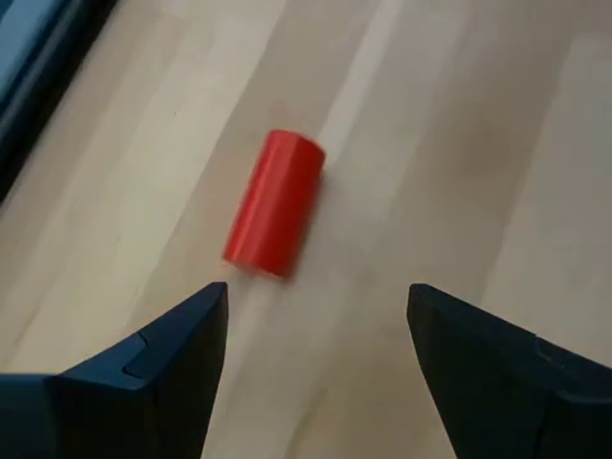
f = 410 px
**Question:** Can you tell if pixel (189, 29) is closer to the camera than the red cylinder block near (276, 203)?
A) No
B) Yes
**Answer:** A)

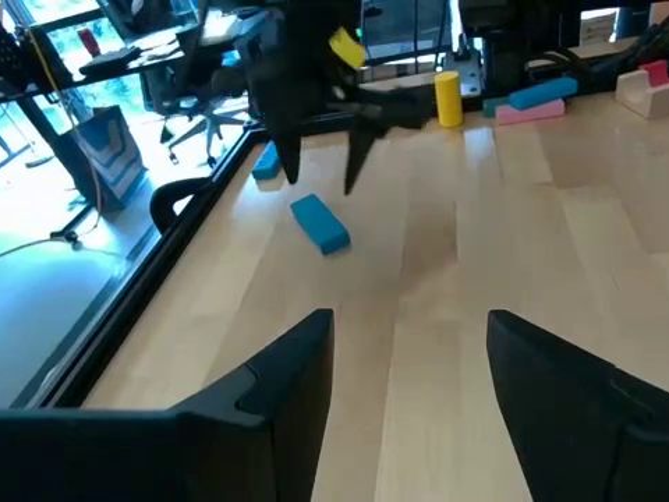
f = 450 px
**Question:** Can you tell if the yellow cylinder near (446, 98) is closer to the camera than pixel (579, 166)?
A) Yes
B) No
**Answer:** B)

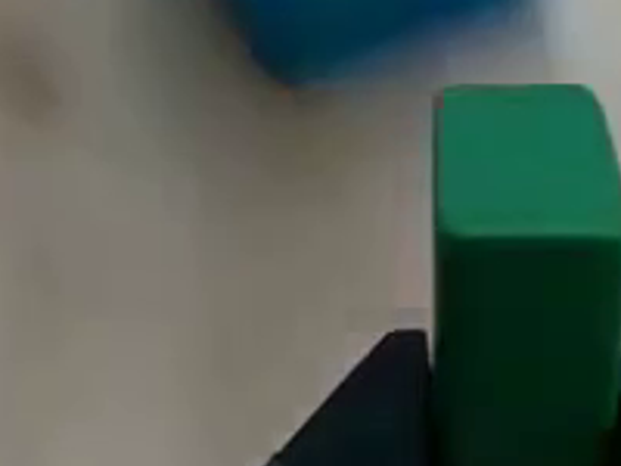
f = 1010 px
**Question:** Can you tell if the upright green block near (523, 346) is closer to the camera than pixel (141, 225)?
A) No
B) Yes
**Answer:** B)

